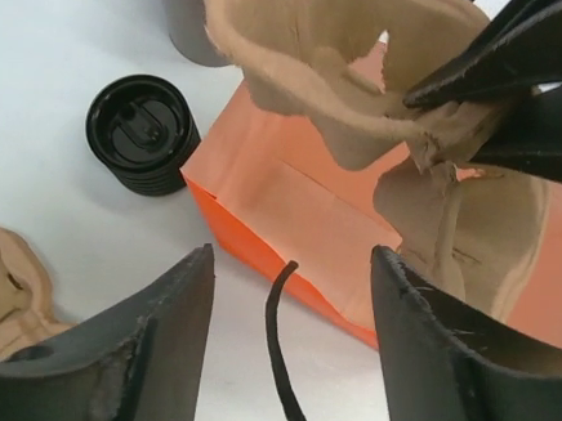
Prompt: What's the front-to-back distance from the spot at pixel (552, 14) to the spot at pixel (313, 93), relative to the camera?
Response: around 39 mm

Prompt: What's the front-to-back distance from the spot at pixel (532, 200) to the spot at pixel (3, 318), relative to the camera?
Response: around 219 mm

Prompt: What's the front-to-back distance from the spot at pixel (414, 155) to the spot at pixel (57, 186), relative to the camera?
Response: around 342 mm

